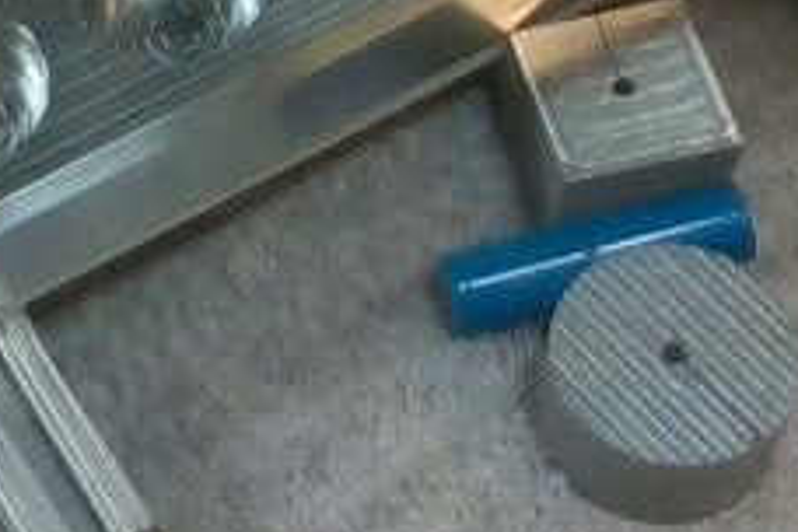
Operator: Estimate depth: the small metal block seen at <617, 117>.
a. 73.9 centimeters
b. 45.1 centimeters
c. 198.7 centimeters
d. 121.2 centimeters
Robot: b
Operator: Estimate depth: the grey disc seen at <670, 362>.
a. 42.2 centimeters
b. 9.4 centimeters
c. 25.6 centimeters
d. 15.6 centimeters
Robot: a
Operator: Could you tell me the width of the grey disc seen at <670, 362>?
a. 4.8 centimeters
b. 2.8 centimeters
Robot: a
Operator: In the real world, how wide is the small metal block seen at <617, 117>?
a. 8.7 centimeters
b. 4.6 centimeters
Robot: b
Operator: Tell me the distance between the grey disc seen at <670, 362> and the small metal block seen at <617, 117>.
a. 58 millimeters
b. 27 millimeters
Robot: a
